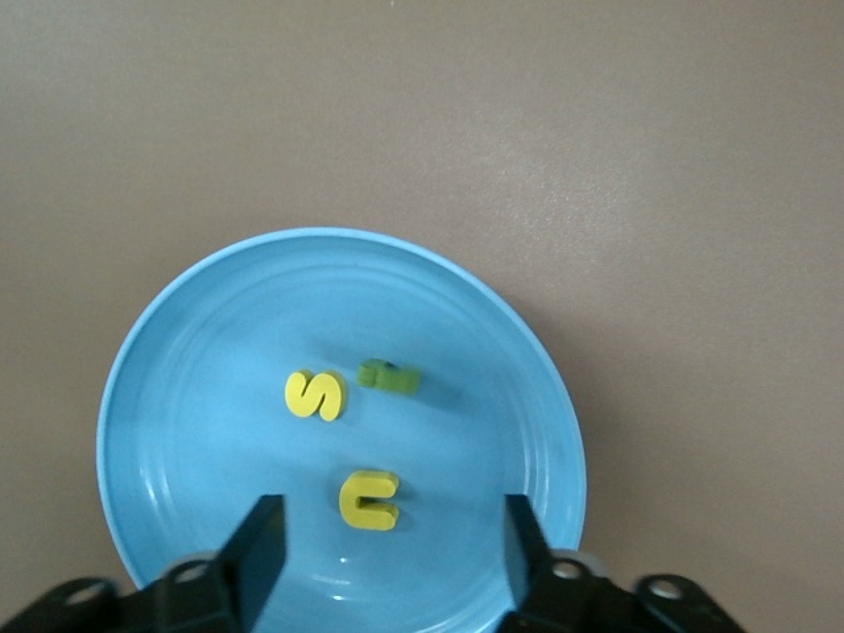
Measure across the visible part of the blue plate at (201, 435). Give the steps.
True size ≈ 19.0 cm
Edges: (98, 430), (578, 430)
Apparent size = 578 − 98 = 480 px
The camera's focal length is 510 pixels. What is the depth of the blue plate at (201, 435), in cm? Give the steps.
Distance = focal length × true size / apparent size = 510 × 19.0 / 480 = 20.2 cm
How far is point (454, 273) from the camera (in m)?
0.186
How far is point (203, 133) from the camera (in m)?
0.216
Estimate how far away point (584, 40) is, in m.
0.194
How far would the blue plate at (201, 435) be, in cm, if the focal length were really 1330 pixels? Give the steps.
Distance = focal length × true size / apparent size = 1330 × 19.0 / 480 = 52.6 cm
